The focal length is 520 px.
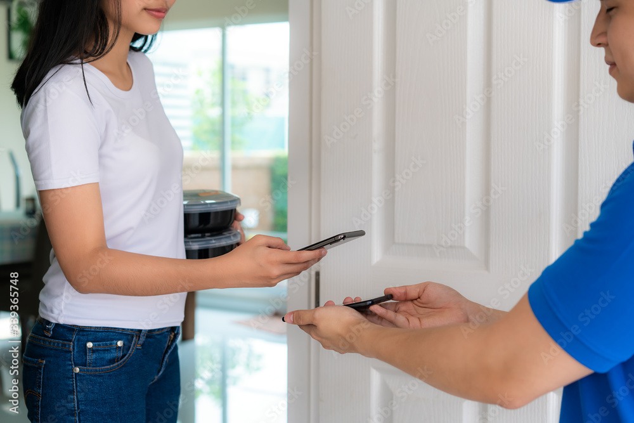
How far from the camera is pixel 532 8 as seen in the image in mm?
1034

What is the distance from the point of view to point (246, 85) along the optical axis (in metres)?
4.96

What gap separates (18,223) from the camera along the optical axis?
3268 millimetres

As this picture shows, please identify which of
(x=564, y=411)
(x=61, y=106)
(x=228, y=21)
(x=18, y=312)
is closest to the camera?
(x=564, y=411)

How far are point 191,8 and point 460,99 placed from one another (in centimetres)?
423

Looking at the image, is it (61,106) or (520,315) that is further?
(61,106)

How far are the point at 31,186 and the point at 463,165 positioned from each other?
423 cm

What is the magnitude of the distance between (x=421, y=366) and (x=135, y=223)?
644mm

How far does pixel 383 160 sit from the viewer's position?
119 cm

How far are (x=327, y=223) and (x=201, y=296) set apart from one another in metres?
4.30

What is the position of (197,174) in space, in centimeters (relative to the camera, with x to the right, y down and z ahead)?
(-122, -38, 527)

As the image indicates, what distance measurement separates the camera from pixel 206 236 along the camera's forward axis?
4.13ft

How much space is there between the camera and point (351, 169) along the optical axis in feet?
3.96

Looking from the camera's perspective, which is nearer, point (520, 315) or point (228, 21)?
point (520, 315)

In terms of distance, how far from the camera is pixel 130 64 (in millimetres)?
1165

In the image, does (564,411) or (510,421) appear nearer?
(564,411)

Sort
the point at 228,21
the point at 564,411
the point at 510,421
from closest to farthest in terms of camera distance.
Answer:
1. the point at 564,411
2. the point at 510,421
3. the point at 228,21

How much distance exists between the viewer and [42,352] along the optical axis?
0.97 m

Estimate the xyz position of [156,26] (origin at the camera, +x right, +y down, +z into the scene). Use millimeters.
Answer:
(-323, -372, 1042)

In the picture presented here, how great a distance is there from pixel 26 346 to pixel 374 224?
763mm

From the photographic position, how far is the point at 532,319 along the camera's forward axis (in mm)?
544

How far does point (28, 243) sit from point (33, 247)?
5 centimetres

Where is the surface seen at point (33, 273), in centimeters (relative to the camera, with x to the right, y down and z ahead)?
(-172, 38, 315)
